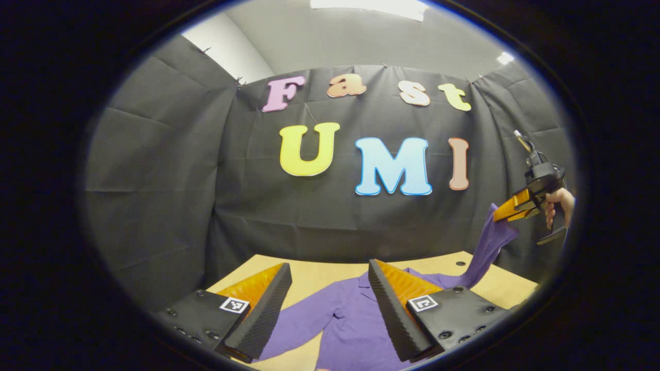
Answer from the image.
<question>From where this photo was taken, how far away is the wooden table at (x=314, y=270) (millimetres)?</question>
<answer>Close to 660 millimetres.</answer>
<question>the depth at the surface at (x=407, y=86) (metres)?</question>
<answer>That's 0.86 metres.</answer>
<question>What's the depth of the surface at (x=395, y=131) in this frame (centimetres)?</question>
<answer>Close to 84 centimetres.</answer>
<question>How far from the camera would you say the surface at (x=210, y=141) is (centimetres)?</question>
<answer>Approximately 89 centimetres.</answer>
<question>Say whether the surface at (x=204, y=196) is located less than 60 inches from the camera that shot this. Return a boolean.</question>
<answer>True</answer>
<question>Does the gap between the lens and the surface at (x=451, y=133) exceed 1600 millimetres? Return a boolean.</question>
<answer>False</answer>
